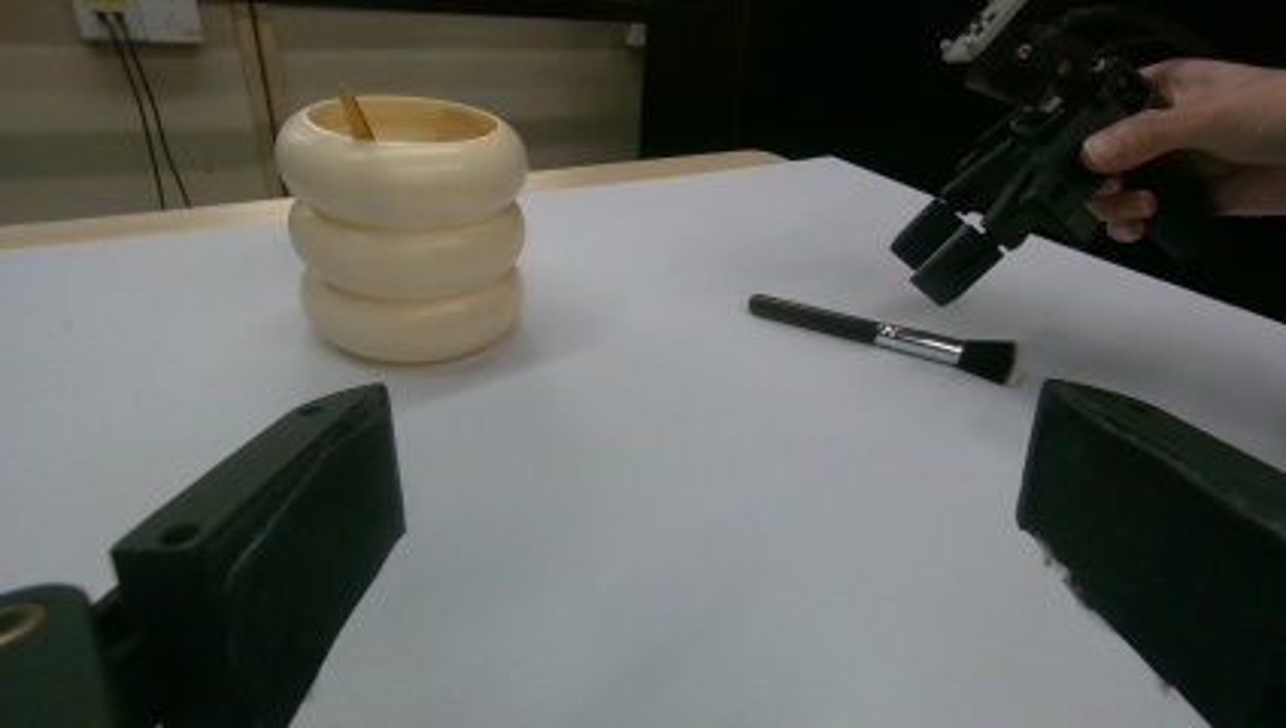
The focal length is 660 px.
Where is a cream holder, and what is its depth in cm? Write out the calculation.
Location: (407, 225)
Edge pixels: (289, 230), (523, 230)
Size in pixels = 523 - 289 = 234 px
Real size: about 9.6 cm
Depth = focal length * real size / size in pixels = 660 * 9.6 / 234 = 27.1 cm
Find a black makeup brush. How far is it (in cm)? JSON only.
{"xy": [981, 356], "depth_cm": 35.2}
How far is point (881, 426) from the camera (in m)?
0.305
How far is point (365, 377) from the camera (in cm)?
28.7
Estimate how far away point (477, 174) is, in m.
0.266
